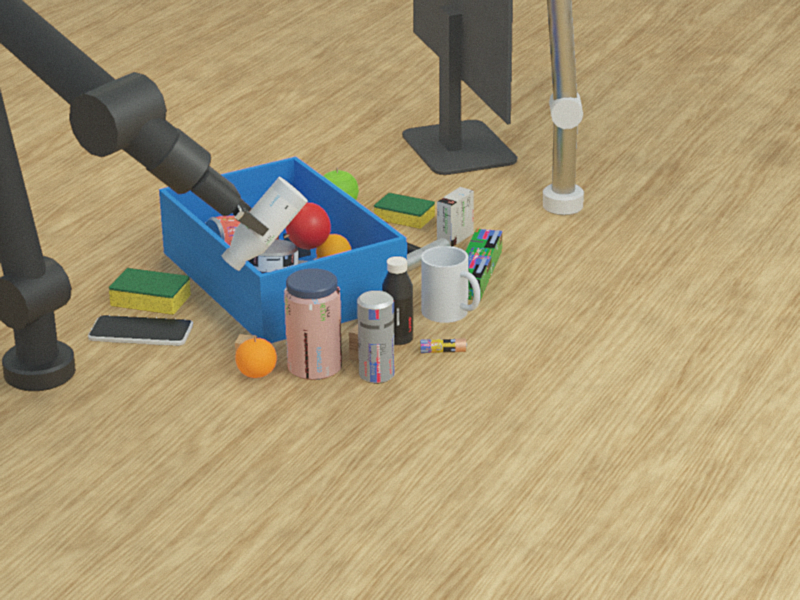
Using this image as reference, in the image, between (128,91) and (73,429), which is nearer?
(128,91)

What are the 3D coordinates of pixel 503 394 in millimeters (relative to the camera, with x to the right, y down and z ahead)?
(153, 140, 2793)

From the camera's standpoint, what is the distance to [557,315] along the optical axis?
3.008 meters

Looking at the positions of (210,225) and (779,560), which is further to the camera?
(210,225)

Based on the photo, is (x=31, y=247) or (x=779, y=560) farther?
(x=31, y=247)

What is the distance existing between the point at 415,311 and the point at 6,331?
65.0 centimetres

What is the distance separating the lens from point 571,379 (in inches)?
111.40

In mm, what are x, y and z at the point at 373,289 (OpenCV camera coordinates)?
(-42, -17, 2999)

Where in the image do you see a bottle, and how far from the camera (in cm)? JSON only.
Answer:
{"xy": [401, 299], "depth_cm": 289.1}

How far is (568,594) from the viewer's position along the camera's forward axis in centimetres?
236.0

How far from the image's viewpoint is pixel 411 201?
10.912ft

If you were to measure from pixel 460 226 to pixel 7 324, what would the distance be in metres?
0.833

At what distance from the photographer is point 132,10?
4333mm

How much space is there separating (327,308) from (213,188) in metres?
0.453

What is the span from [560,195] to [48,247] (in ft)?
2.946

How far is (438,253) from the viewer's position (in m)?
3.012

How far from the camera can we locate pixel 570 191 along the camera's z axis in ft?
10.928

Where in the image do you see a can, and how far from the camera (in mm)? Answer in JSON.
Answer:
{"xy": [276, 257], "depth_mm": 3017}

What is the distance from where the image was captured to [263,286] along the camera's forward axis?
113.65 inches
